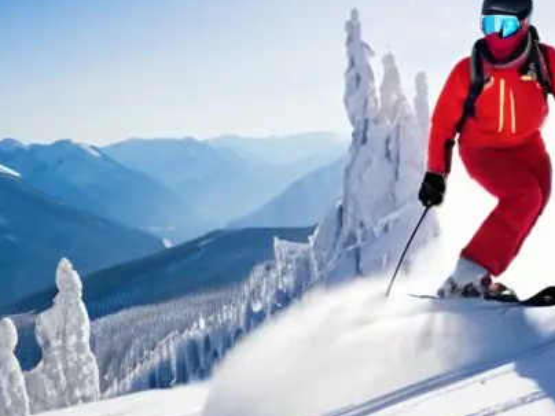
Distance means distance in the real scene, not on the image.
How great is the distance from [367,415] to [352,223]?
37.4 metres

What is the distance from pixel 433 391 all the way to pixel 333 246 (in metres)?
40.0

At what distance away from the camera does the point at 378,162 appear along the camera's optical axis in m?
39.4

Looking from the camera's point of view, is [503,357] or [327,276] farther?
[327,276]

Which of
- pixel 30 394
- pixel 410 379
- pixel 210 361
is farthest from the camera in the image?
pixel 210 361

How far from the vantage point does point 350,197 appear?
41.1 m

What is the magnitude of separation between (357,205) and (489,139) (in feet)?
117

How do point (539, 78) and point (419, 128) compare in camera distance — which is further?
point (419, 128)

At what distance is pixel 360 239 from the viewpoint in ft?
127

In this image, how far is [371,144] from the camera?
39.5 metres

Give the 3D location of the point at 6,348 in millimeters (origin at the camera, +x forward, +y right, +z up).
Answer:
(31232, -13646, -7076)

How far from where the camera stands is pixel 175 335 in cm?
7889

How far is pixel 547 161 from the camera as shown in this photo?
17.1 feet

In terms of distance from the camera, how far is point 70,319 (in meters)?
36.9

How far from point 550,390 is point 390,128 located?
37.3m

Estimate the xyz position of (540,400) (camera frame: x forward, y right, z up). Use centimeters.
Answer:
(314, 137, -100)

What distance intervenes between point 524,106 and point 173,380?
2072 inches

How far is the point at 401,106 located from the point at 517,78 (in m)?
36.0

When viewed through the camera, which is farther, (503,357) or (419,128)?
(419,128)

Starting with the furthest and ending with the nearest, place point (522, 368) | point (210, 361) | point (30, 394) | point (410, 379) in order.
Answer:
point (210, 361) > point (30, 394) > point (410, 379) > point (522, 368)

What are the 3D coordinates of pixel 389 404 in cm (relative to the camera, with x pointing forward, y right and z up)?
(391, 73, -127)

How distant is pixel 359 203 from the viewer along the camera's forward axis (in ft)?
133

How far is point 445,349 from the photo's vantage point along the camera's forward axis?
183 inches
